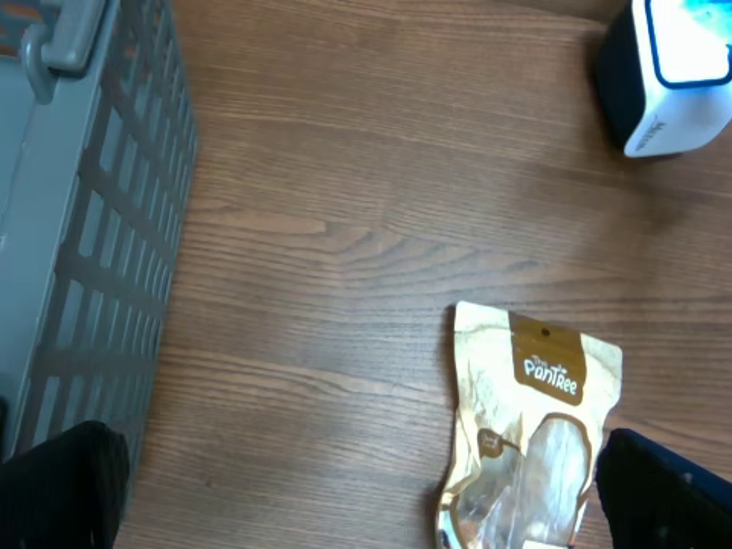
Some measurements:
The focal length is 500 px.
**Question:** For pixel (635, 456) and pixel (305, 226), which is farther from the camera?
[a] pixel (635, 456)
[b] pixel (305, 226)
**Answer:** b

**Question:** Please report the distance between the lens and pixel (664, 505).
[a] 7.7cm
[b] 14.1cm
**Answer:** a

**Question:** Of pixel (661, 458) and pixel (368, 331), which lies nearer to the camera?
[a] pixel (368, 331)
[b] pixel (661, 458)
**Answer:** b

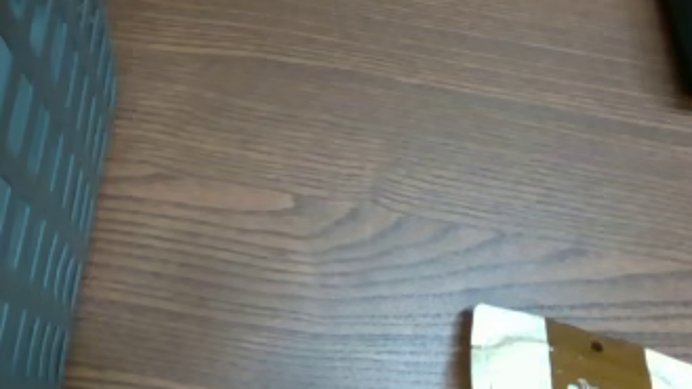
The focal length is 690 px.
**Question:** Please report the distance between the lens and pixel (579, 38).
[a] 25.9cm
[b] 47.2cm
[c] 85.9cm
**Answer:** b

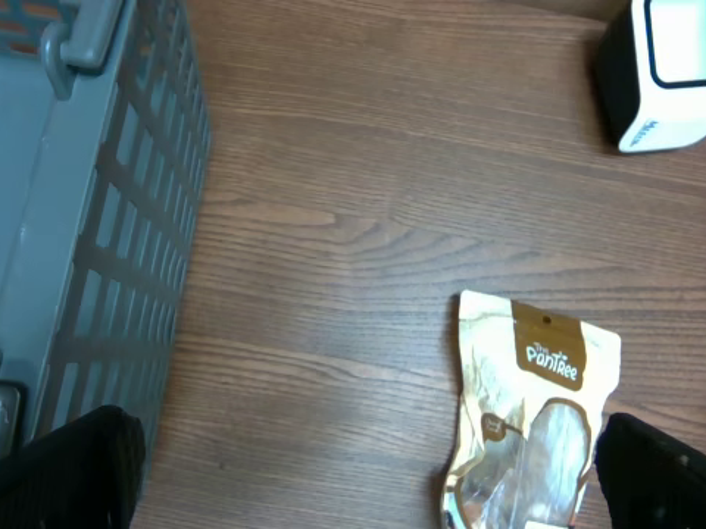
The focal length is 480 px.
**Question:** Please report the distance between the lens and pixel (303, 87).
[a] 21.0cm
[b] 10.1cm
[c] 4.8cm
[d] 43.8cm
**Answer:** d

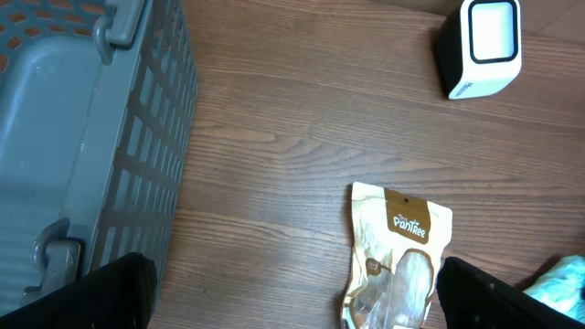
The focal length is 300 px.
**Question:** Please report the distance between the lens and pixel (513, 121).
[a] 26.0cm
[b] 80.9cm
[c] 45.9cm
**Answer:** c

